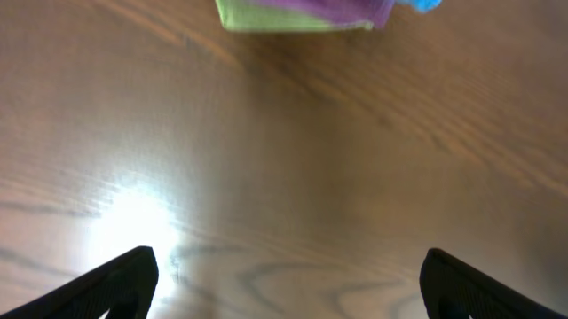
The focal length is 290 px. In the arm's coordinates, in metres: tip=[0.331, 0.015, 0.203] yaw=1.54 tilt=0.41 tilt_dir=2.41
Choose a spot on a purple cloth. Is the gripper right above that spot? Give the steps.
Purple cloth: pixel (346, 12)
Where the gripper would land: (229, 163)
Gap right in the picture ≈ 0.091 m
Gap up in the picture ≈ 0.134 m
Picture right, in the arm's axes = (cos(yaw), sin(yaw)) = (cos(1.54), sin(1.54)) = (0.031, 1.000)
Picture up, in the arm's axes = (-sin(yaw), cos(yaw)) = (-1.000, 0.031)
Move = gap right · picture right + gap up · picture up = 0.091 · (0.031, 1.000) + 0.134 · (-1.000, 0.031) = (-0.131, 0.095) m
Target = tip + move = (0.331, 0.015) + (-0.131, 0.095) = (0.200, 0.110) m
Length of the move = √((-0.131)² + 0.095²) = 0.162 m
Lined up (within 0.02 m)? 0.162 ≥ 0.02, so no
